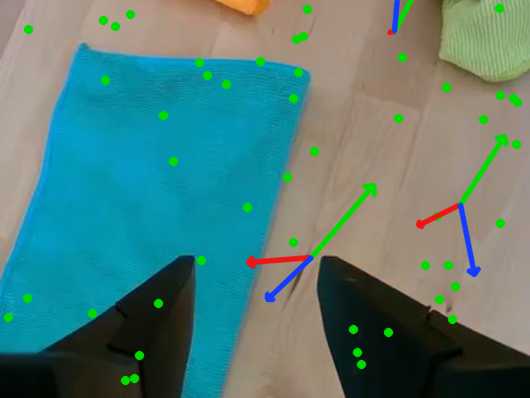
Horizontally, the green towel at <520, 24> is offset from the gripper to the right.
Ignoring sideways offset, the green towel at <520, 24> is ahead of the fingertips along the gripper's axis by 15.4 cm.
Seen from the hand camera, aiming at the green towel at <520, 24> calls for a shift up.
